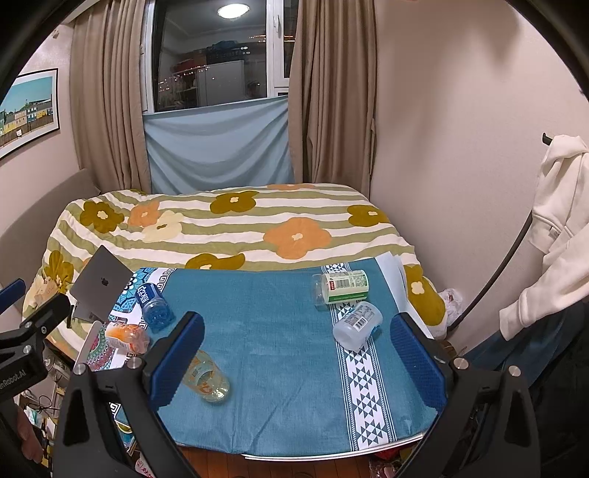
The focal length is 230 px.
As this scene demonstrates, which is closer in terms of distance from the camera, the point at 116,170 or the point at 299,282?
the point at 299,282

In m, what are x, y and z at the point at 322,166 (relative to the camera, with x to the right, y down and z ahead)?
(0.181, -0.561, 1.452)

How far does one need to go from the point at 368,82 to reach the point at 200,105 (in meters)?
1.112

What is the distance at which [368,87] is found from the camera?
1.102m

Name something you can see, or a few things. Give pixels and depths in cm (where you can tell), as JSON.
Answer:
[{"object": "green-labelled bottle", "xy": [341, 286], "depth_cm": 41.3}, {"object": "barcoded clear bottle", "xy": [357, 325]}]

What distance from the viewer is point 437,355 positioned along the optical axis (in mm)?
70

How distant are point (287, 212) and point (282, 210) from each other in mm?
30

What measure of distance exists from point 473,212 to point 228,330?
0.843 metres

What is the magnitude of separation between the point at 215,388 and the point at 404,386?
29.8cm

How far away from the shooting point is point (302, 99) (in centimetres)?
118.1

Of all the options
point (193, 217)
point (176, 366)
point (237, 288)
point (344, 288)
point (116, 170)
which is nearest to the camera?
point (176, 366)

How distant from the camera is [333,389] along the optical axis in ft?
0.996

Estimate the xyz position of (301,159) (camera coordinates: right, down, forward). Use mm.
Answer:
(39, -606, 1427)

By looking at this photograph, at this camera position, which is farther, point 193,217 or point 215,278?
point 193,217

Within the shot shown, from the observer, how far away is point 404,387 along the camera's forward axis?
291mm

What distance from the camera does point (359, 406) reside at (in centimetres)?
27.5

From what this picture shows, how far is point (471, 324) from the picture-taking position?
0.630 m

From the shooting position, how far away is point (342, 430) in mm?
247
